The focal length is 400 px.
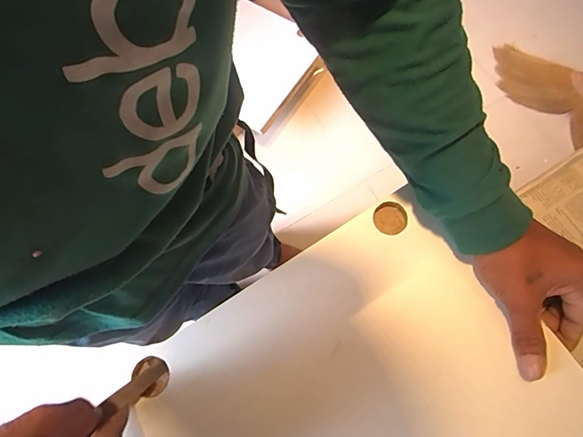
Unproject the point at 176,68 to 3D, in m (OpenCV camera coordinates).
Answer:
(-0.061, -0.080, 0.222)

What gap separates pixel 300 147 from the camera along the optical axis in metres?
1.38

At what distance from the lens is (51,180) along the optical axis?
228 millimetres

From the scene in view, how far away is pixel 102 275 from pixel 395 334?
0.818ft

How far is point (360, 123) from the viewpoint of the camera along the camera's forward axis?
4.245ft

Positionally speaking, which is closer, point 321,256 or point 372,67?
point 372,67

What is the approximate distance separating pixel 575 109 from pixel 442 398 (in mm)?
1274

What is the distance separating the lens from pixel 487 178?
0.31 metres

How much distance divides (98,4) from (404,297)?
31.0 cm

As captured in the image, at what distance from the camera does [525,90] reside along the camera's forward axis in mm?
1245

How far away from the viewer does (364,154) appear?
4.259 feet

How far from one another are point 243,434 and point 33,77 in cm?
31.3

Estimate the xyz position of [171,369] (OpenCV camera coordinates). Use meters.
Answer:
(-0.107, 0.138, 0.376)

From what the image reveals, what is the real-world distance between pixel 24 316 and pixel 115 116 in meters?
0.18

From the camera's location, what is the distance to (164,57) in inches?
8.26

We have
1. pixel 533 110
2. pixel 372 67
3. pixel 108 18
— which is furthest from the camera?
pixel 533 110

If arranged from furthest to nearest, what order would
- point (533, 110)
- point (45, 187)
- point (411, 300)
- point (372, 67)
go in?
point (533, 110) → point (411, 300) → point (372, 67) → point (45, 187)

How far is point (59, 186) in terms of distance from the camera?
234 mm

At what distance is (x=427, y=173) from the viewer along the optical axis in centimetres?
32.7

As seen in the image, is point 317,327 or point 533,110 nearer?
point 317,327

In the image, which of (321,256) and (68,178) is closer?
(68,178)

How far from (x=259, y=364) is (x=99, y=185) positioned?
21.7 centimetres

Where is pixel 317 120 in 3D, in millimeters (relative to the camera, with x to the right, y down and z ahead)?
(93, -335, 1377)
